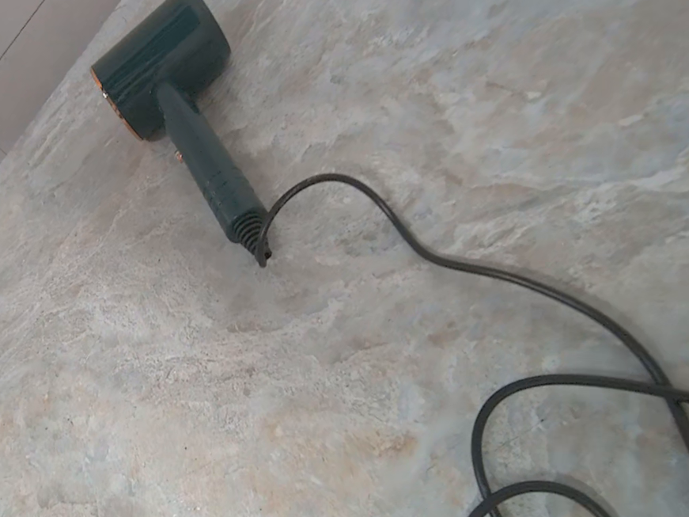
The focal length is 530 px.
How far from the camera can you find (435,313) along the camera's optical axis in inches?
13.09

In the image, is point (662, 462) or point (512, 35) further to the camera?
point (512, 35)

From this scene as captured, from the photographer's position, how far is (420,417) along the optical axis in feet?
1.004

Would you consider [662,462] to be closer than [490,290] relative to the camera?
Yes

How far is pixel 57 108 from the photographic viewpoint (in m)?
0.591

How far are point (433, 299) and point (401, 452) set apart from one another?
0.085 metres

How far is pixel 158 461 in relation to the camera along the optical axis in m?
0.335

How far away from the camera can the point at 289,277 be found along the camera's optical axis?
0.374 meters

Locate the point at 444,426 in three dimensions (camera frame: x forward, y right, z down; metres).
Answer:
(0.301, 0.049, 0.084)

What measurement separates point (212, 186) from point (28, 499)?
26.5 centimetres

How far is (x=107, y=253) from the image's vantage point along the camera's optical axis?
446 millimetres

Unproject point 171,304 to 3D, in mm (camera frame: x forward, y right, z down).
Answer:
(395, -136, 34)

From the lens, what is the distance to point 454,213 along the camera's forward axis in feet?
1.184

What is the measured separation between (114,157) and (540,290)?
1.306 feet

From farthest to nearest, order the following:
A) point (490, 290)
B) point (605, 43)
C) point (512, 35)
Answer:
point (512, 35)
point (605, 43)
point (490, 290)

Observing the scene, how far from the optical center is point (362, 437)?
12.14 inches

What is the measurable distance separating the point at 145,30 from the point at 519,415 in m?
0.402

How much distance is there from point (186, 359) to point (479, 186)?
219mm

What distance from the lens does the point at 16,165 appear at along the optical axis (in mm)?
566

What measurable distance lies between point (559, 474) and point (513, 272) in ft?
0.331

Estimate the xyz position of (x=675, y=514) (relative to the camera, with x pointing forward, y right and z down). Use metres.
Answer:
(0.261, 0.131, 0.100)

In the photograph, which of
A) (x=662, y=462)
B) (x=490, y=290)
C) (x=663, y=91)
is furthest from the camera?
(x=663, y=91)
